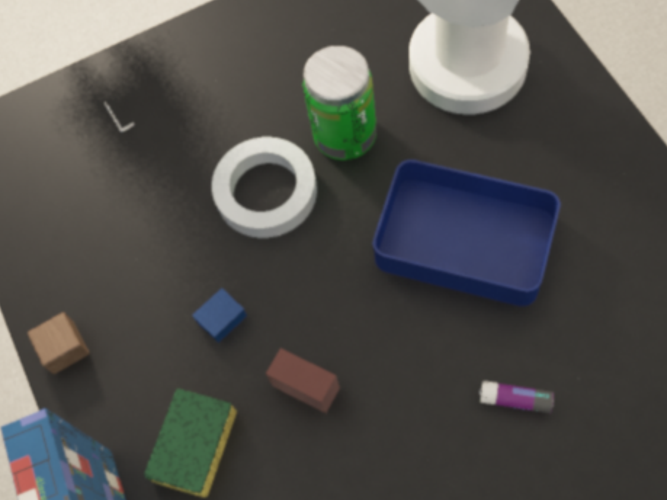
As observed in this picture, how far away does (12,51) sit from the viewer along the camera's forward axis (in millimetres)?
1960

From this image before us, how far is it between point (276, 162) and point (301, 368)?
265mm

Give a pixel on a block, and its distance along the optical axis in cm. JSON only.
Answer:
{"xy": [220, 316], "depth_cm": 92.9}

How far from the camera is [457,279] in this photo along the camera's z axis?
91.3 centimetres

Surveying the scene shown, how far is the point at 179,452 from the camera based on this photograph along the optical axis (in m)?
0.862

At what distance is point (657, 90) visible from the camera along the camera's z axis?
69.74 inches

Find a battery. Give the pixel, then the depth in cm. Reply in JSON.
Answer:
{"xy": [516, 397], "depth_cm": 86.3}

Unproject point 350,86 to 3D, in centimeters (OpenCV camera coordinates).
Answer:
(1.8, -16.7, 91.2)

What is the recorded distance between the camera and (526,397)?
2.827ft

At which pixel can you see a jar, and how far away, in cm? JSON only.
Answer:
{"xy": [340, 102], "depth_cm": 91.4}

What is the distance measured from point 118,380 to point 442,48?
19.76 inches

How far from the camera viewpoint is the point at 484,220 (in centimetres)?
96.6

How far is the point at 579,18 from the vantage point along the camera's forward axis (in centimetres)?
186.3

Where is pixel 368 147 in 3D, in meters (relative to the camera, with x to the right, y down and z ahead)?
(0.040, -0.116, 1.010)

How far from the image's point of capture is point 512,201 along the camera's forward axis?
3.182 feet
